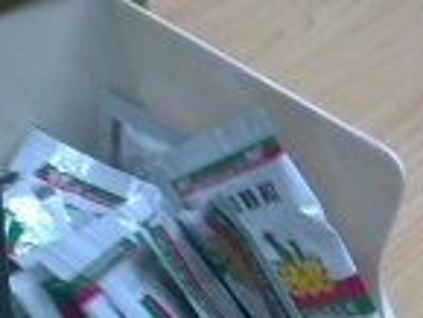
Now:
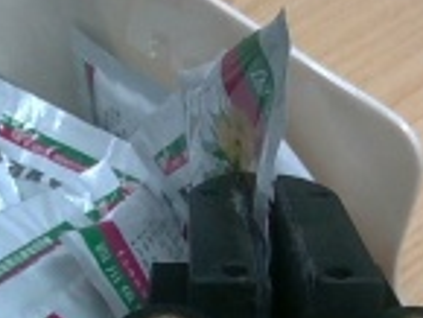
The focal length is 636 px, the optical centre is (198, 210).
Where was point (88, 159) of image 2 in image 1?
[114, 196]
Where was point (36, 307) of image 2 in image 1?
[136, 288]
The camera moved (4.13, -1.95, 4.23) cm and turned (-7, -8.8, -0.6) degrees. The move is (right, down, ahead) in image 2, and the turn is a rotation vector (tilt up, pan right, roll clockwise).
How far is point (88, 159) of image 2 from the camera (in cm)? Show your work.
Match in image 1: (114, 196)
Lens distortion: small
Corrected for the turn = (114, 196) rotated by (7, 8.8, 0.6) degrees = (212, 118)
Shift in x = 212 − 88 = 124 px
Pixels from centre = 212 − 198 = 14 px
Depth = (focal length × move right − pixels from centre × move ahead) ÷ shift = (636 × 4.13 − 14 × 4.23) ÷ 124 = (2626.68 − 59.22) ÷ 124 = 2567.46 ÷ 124 = 20.7 cm
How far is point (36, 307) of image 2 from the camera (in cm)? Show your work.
Match in image 1: (136, 288)
Lens distortion: small
Corrected for the turn = (136, 288) rotated by (7, 8.8, 0.6) degrees = (234, 210)
Shift in x = 234 − 36 = 198 px
Pixels from centre = 234 − 198 = 36 px
Depth = (focal length × move right − pixels from centre × move ahead) ÷ shift = (636 × 4.13 − 36 × 4.23) ÷ 198 = (2626.68 − 152.28) ÷ 198 = 2474.4 ÷ 198 = 12.5 cm
